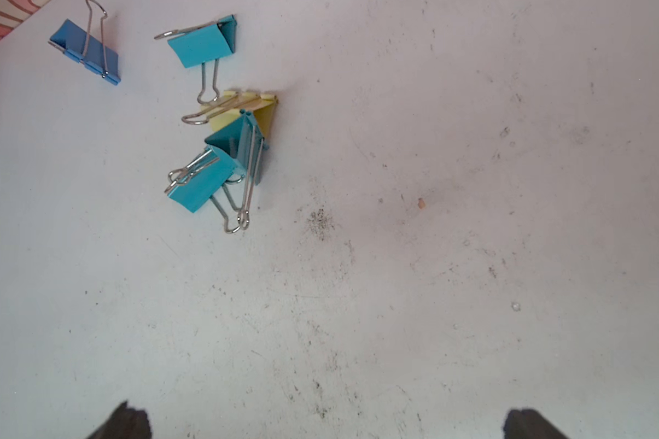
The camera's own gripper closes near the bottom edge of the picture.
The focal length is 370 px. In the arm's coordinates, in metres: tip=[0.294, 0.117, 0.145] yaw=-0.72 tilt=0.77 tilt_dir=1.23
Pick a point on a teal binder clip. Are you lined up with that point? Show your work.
Teal binder clip: pixel (225, 164)
Where the gripper would land, going straight down: (414, 369)
Offset right in the picture ≈ -0.126 m
Offset up in the picture ≈ 0.128 m
Picture right, in the arm's axes = (cos(yaw), sin(yaw)) = (cos(-0.72), sin(-0.72)) = (0.752, -0.659)
Picture up, in the arm's axes = (-sin(yaw), cos(yaw)) = (0.659, 0.752)
Move = offset right × picture right + offset up × picture up = -0.126 × (0.752, -0.659) + 0.128 × (0.659, 0.752) = (-0.010, 0.179) m
Goal = tip + move = (0.294, 0.117) + (-0.010, 0.179) = (0.284, 0.296) m
Length of the move = √((-0.010)² + 0.179²) = 0.179 m
Lined up (within 0.02 m)? 0.179 ≥ 0.02, so no
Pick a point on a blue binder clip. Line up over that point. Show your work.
Blue binder clip: pixel (75, 41)
Where the gripper would land, going straight down: (414, 369)
Offset right in the picture ≈ -0.278 m
Offset up in the picture ≈ 0.248 m
Picture right, in the arm's axes = (cos(yaw), sin(yaw)) = (cos(-0.72), sin(-0.72)) = (0.752, -0.659)
Picture up, in the arm's axes = (-sin(yaw), cos(yaw)) = (0.659, 0.752)
Move = offset right × picture right + offset up × picture up = -0.278 × (0.752, -0.659) + 0.248 × (0.659, 0.752) = (-0.046, 0.370) m
Goal = tip + move = (0.294, 0.117) + (-0.046, 0.370) = (0.248, 0.487) m
Length of the move = √((-0.046)² + 0.370²) = 0.373 m
Lined up to begin with (within 0.02 m)? 0.373 ≥ 0.02, so no
